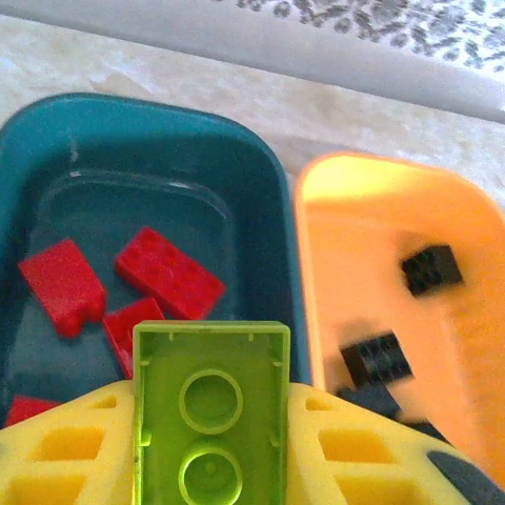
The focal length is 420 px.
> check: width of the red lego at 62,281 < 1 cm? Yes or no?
no
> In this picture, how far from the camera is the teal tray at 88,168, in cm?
28.0 cm
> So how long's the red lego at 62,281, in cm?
4.6 cm
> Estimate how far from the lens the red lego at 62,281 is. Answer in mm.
222 mm
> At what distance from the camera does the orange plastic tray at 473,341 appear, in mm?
291 mm
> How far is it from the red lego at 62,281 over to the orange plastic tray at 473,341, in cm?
28.0 cm
